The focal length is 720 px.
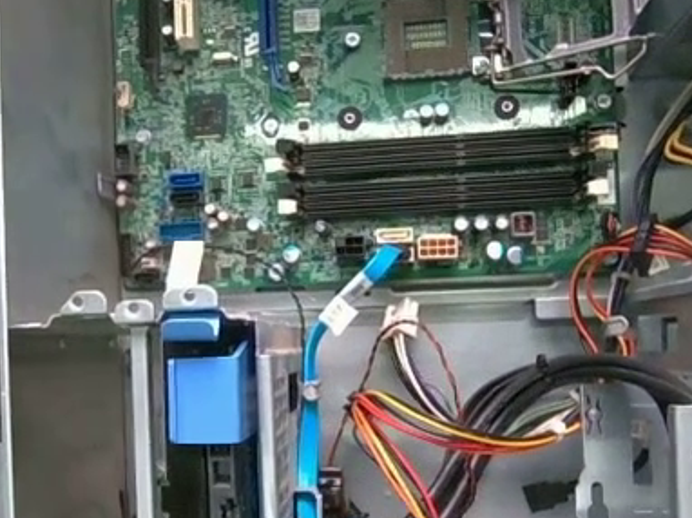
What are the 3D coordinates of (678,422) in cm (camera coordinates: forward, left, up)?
(19.7, -9.0, -4.5)

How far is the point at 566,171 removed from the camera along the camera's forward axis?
0.347 metres

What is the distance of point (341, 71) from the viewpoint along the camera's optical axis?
0.367 meters

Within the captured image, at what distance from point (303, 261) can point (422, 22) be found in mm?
129

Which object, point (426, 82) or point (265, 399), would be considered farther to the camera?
point (426, 82)

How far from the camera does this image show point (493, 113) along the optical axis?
14.14 inches

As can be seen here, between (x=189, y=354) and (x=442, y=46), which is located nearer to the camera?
(x=189, y=354)

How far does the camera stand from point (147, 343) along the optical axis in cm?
22.0

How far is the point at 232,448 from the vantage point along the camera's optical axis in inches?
8.38

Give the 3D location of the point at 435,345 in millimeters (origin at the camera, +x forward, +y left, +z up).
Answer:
(357, -44, -43)

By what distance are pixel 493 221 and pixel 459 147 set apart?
0.128 feet

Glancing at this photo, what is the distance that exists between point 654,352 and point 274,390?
173 mm

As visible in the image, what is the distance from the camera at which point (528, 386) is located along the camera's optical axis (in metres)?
0.310

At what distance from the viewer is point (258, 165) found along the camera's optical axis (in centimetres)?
36.4

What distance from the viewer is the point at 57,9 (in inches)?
12.63

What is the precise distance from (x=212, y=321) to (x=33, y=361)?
3.97 inches

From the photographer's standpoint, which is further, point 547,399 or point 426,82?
point 426,82

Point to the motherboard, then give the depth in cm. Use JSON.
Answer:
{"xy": [435, 73], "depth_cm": 36.0}
